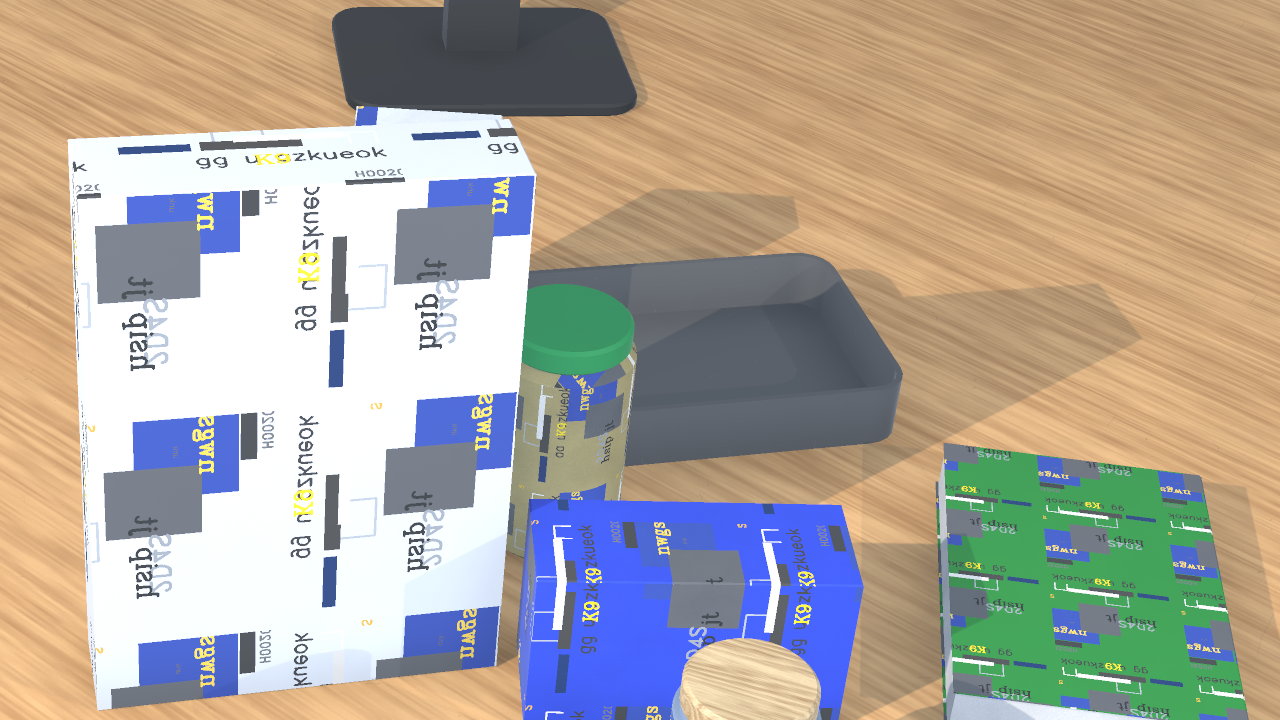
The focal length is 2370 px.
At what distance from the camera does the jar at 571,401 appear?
1.26 m.
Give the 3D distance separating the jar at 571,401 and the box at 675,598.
0.14 m.
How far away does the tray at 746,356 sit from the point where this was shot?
1.51 m.
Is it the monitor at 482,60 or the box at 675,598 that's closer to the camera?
The box.
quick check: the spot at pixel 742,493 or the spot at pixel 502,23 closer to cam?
The spot at pixel 742,493.
